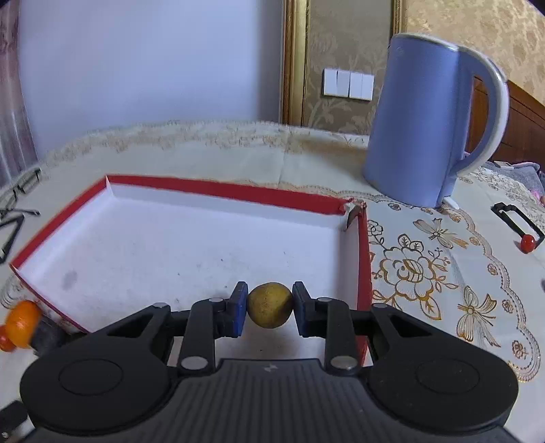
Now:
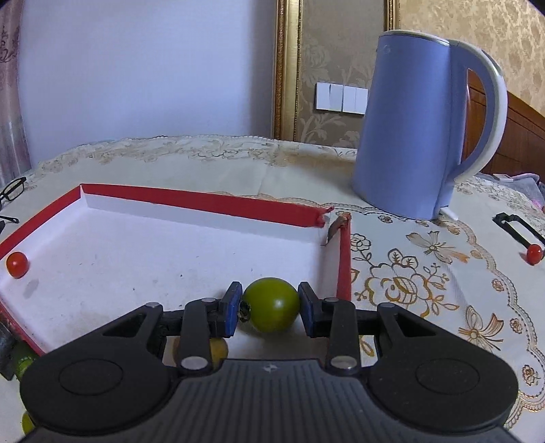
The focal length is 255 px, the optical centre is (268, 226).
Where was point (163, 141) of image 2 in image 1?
[176, 127]
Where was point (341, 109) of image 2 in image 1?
[348, 95]
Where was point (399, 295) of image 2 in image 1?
[408, 275]
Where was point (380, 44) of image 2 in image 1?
[393, 46]
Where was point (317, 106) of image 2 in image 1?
[325, 92]
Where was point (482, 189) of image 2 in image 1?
[482, 179]
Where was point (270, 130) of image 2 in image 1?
[278, 114]
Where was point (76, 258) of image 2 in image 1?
[113, 248]
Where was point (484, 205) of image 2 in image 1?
[483, 194]
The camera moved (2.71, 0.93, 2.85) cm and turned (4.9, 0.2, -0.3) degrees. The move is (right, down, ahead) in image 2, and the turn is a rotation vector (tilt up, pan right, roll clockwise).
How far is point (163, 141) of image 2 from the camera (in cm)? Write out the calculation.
Match in image 1: (176, 127)
Lens distortion: too large to triangulate
Depth ~ 55.6 cm
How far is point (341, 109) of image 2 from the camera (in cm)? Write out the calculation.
Match in image 1: (348, 95)
Lens distortion: too large to triangulate
Depth ~ 73.5 cm
